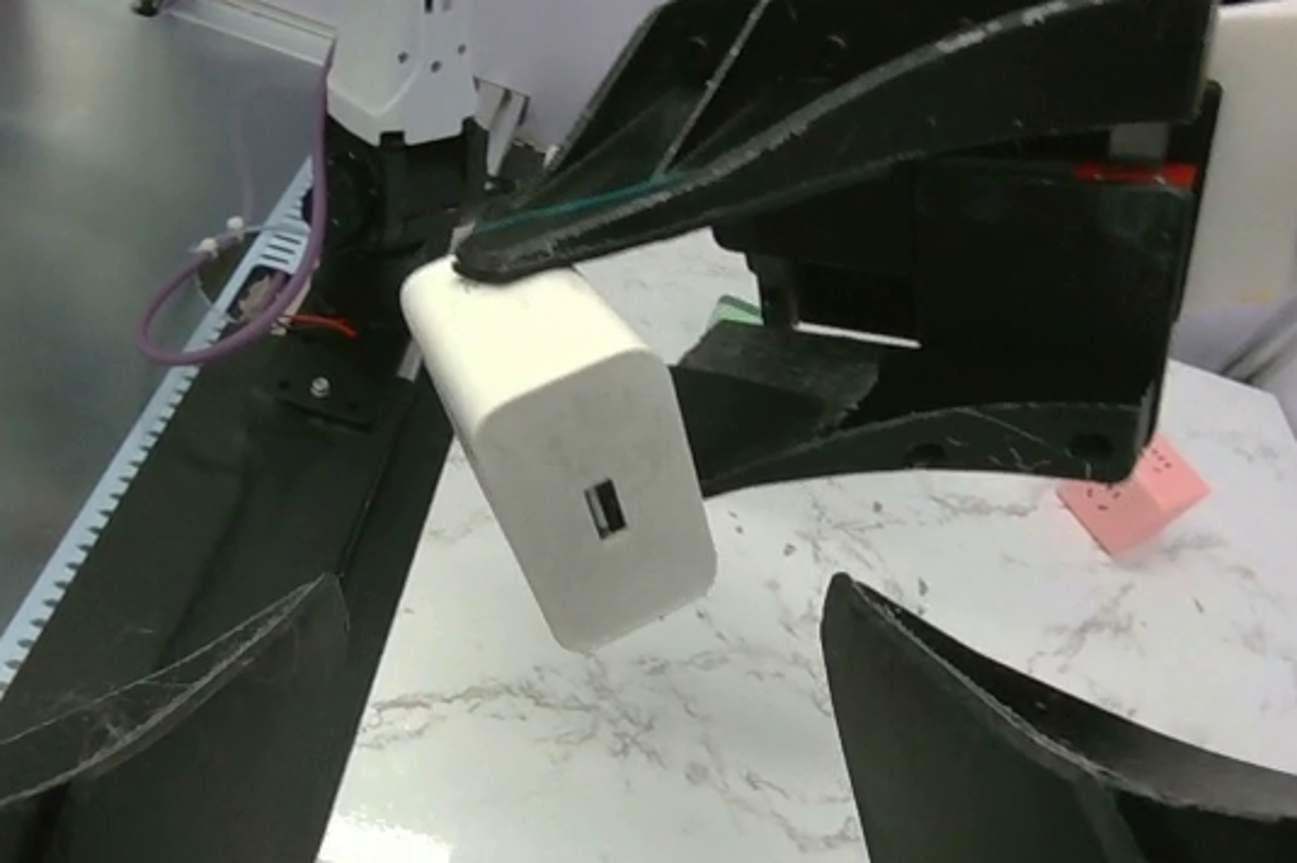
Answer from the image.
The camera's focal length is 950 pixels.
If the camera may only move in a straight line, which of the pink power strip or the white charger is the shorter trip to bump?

The white charger

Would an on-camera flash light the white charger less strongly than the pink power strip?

No

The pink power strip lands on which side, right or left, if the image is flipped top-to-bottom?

Right

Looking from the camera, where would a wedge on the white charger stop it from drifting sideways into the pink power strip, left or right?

Right

